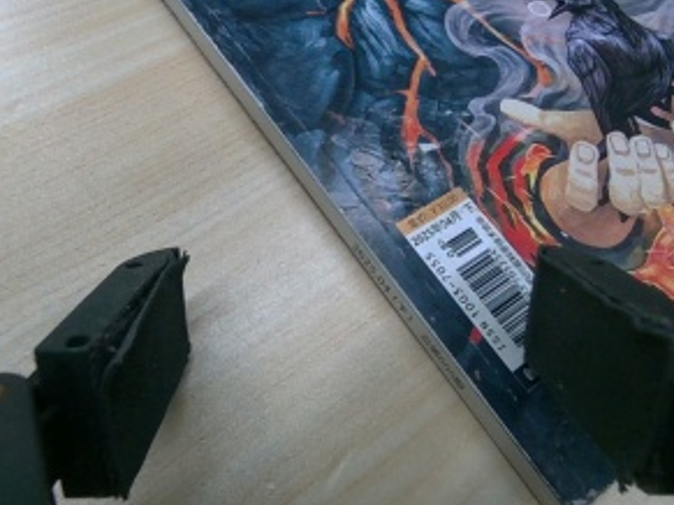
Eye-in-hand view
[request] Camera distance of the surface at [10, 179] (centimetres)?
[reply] Around 11.2 cm.
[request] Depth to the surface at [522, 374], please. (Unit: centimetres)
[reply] 10.1 cm from the camera.
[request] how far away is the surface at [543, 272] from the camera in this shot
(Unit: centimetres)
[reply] Around 8.6 cm.
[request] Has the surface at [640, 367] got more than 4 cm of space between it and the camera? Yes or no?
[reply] yes
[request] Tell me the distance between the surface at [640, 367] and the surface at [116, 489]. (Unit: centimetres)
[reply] ~6.9 cm
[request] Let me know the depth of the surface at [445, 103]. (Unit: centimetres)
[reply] It's 12.9 cm away.
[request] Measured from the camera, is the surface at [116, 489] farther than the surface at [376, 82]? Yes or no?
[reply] no
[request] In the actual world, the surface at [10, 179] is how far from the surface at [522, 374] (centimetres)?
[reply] ~11.9 cm
